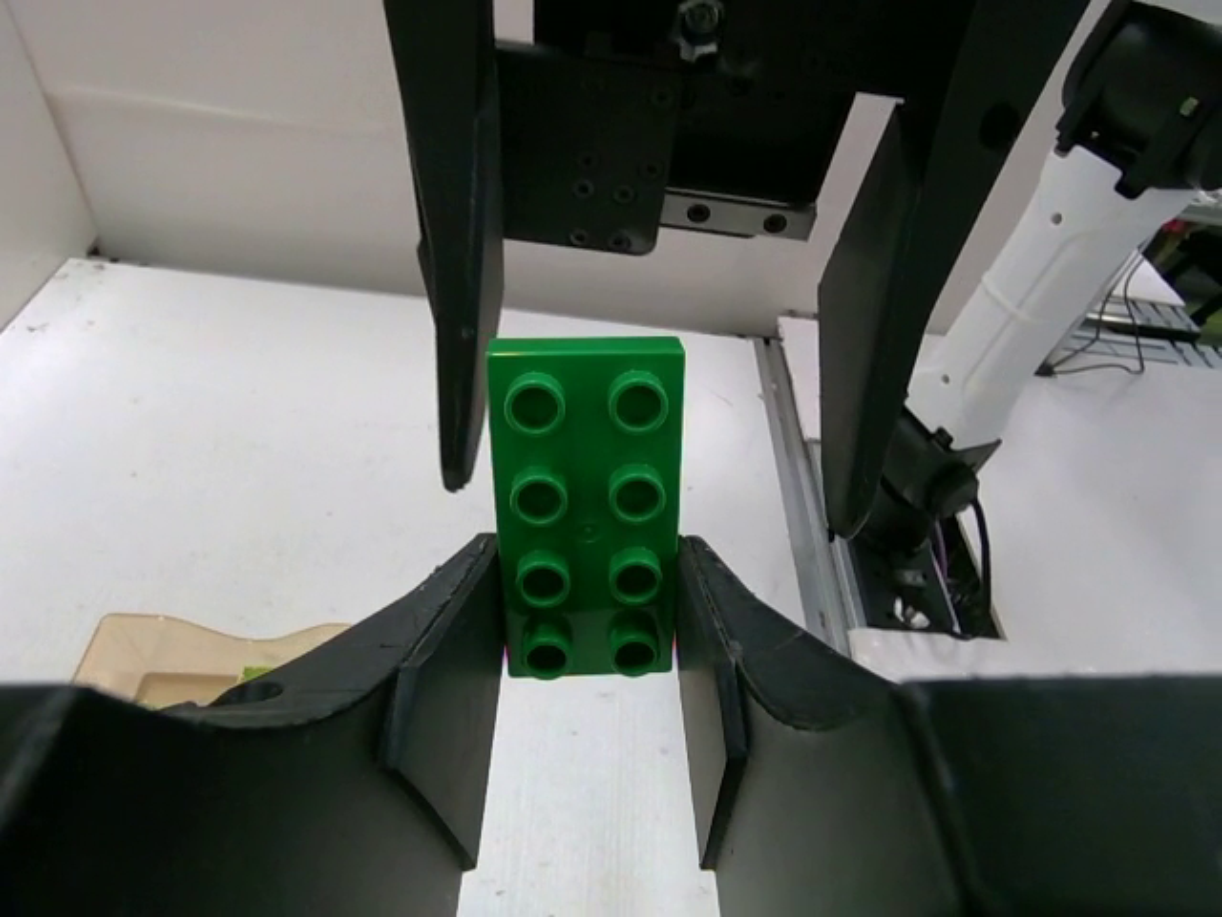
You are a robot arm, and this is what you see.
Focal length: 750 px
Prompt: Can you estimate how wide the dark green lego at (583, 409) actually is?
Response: 0.03 m

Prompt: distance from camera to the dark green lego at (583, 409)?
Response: 0.12 m

